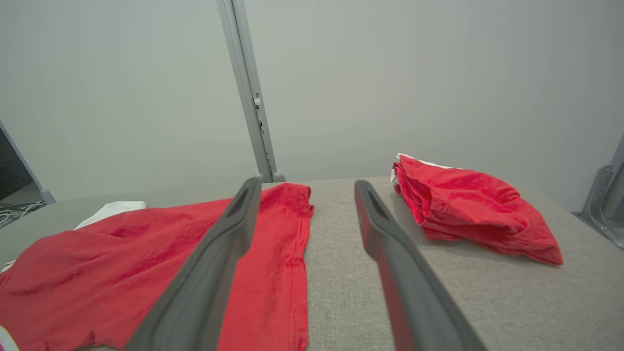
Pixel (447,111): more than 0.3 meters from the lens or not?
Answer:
yes
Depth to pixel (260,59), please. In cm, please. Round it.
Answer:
Roughly 65 centimeters.
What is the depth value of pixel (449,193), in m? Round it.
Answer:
Its depth is about 0.29 meters.
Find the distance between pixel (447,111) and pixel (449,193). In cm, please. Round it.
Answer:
The distance is about 45 centimeters.
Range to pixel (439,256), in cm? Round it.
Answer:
26 centimeters, roughly.
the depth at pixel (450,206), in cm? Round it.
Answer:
Estimated at 24 centimeters.
